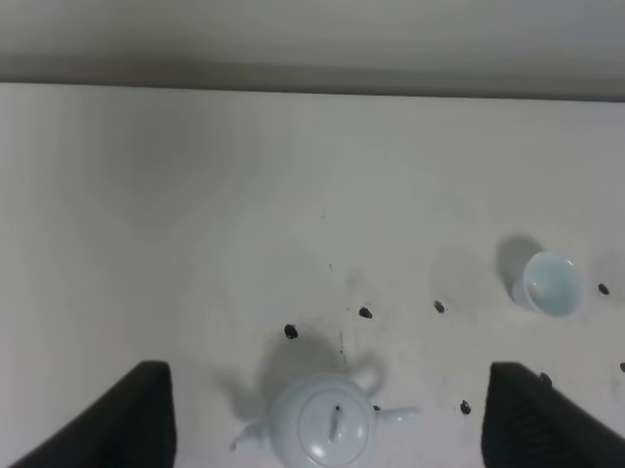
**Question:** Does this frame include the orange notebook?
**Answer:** no

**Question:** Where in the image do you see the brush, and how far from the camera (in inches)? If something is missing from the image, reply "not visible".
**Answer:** not visible

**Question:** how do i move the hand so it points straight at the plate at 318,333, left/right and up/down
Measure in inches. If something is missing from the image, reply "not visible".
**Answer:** not visible

